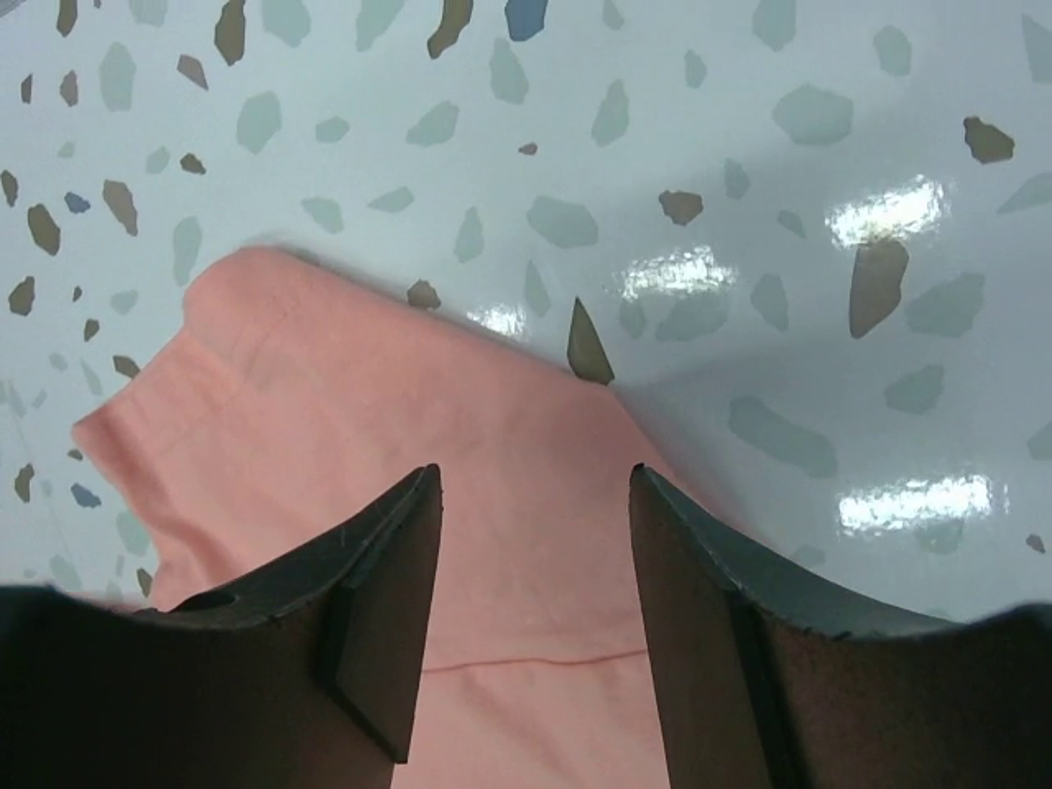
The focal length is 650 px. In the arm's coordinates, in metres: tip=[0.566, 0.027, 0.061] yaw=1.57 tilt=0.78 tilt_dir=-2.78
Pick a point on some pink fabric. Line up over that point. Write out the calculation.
Pink fabric: pixel (301, 390)
Where the gripper would land: (581, 444)
Offset right in the image: about -0.096 m
Offset up in the image: about 0.012 m
Image right, in the arm's axes = (cos(yaw), sin(yaw)) = (cos(1.57), sin(1.57)) = (0.001, 1.000)
Image up, in the arm's axes = (-sin(yaw), cos(yaw)) = (-1.000, 0.001)
Move = offset right * image right + offset up * image up = -0.096 * (0.001, 1.000) + 0.012 * (-1.000, 0.001) = (-0.012, -0.096) m
Target = tip + move = (0.566, 0.027) + (-0.012, -0.096) = (0.554, -0.069) m
Length of the move = sqrt((-0.012)^2 + (-0.096)^2) = 0.097 m
Lined up already (within 0.02 m)? 0.097 >= 0.02, so no
